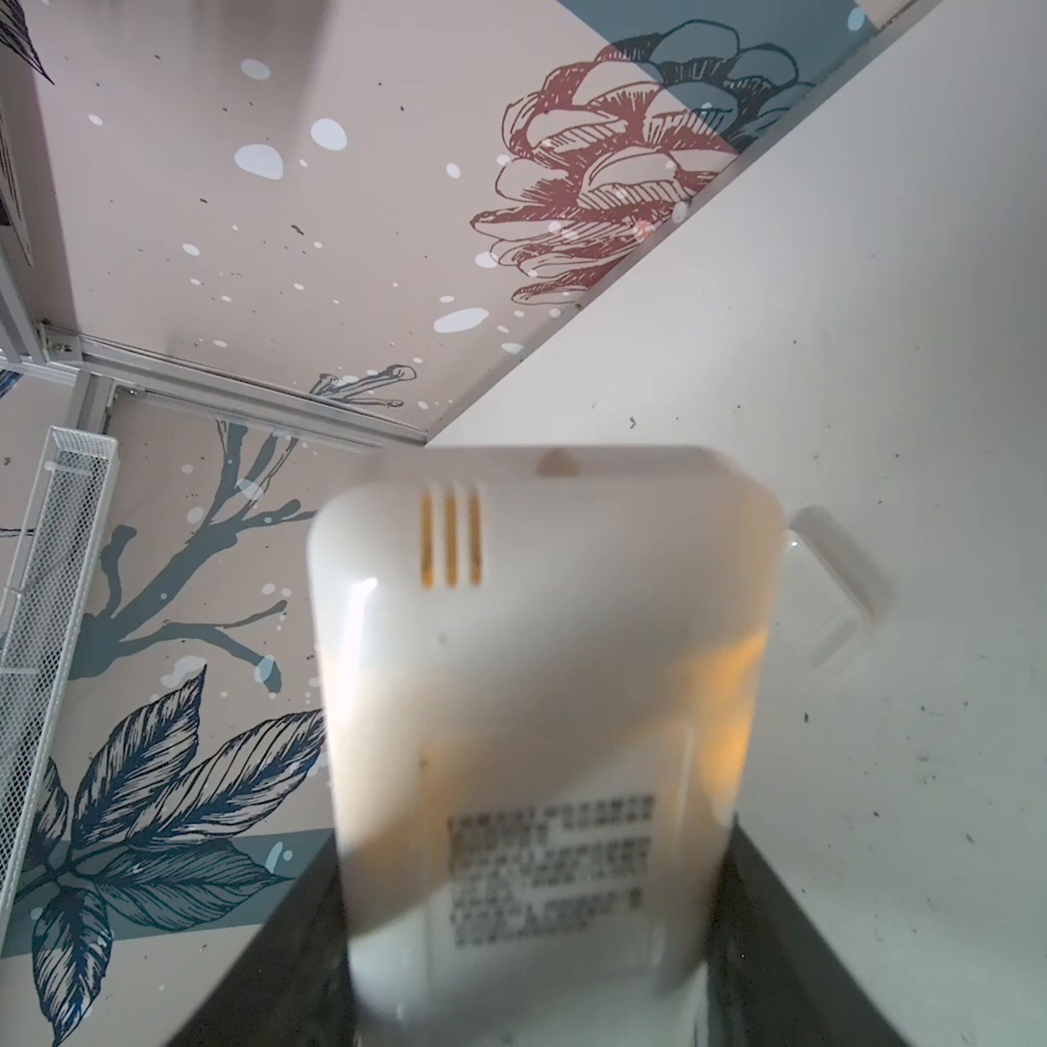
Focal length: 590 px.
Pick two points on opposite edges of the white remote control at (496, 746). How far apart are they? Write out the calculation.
Real size ~ 5.1 cm
Endpoints: (327, 746), (748, 746)
Size in pixels = 748 - 327 = 421 px
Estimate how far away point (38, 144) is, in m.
0.411
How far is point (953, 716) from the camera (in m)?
0.202
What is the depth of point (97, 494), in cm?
58.7
